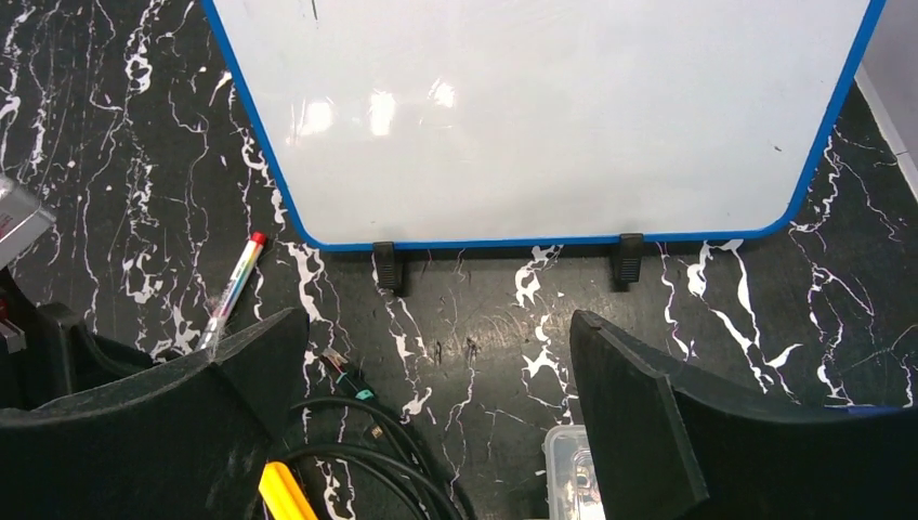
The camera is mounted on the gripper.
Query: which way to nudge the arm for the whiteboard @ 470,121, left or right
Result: Right.
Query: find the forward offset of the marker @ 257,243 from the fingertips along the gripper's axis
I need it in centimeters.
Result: Roughly 14.8 centimeters.
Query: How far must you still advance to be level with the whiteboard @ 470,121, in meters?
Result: Roughly 0.131 meters.
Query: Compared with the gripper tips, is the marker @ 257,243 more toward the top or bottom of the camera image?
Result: Top.
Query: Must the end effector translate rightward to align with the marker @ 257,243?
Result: No.
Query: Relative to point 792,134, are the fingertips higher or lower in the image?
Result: Lower.
